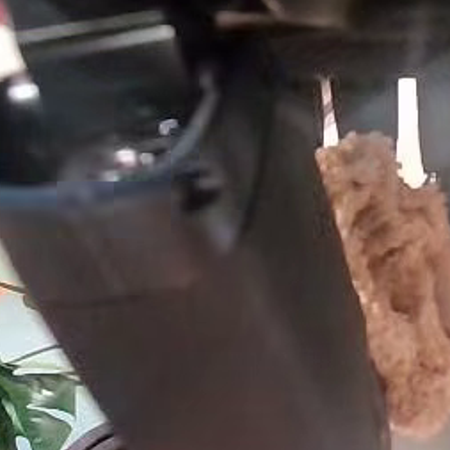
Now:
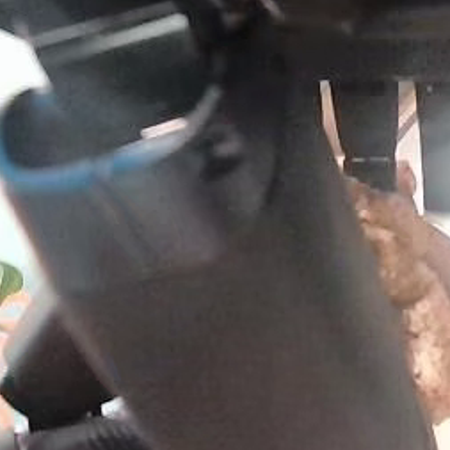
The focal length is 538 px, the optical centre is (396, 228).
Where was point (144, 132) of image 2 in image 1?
moved
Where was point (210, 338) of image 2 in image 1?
on the gripper
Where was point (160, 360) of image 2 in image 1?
on the gripper
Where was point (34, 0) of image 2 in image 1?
on the gripper
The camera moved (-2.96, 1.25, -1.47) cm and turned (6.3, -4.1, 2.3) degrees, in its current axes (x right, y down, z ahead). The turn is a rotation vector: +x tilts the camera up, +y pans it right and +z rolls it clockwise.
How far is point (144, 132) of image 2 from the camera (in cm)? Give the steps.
In image 1: it moved, so can't triangulate
Depth ≈ 6.0 cm
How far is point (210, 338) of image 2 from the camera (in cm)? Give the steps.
In image 1: it moves with the camera, so can't triangulate
Depth ≈ 6.7 cm
